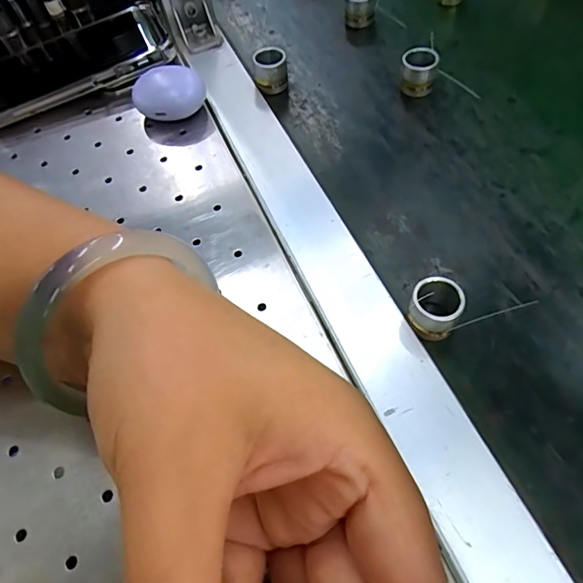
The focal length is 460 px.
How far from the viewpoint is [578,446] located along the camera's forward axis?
0.681 ft

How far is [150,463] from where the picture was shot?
0.353 ft

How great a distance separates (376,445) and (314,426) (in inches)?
0.67

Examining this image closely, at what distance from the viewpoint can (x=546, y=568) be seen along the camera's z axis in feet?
0.589

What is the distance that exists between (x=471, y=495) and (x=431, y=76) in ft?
0.894

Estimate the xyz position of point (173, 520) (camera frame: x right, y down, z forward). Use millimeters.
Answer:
(-26, 50, 102)

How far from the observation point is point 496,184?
291 millimetres

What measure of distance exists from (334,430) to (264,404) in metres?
0.019

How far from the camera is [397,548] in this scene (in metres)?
0.113

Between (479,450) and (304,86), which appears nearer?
(479,450)

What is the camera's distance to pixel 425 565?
0.369 ft

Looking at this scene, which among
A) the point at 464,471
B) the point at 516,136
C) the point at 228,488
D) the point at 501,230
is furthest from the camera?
the point at 516,136

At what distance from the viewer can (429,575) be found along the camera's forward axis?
0.368 feet

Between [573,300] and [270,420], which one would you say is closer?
[270,420]

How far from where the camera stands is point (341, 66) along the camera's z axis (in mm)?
364

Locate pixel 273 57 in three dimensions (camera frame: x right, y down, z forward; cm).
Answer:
(-1.3, -17.2, 34.1)

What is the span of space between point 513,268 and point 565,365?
0.195 feet

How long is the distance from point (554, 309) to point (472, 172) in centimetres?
10.5

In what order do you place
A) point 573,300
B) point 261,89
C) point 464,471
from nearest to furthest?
point 464,471
point 573,300
point 261,89

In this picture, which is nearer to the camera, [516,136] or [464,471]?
[464,471]

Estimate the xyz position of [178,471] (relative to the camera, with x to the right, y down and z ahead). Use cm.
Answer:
(-2.6, 4.1, 10.6)

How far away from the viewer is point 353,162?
0.306 metres

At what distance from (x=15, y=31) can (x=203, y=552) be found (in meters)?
0.446
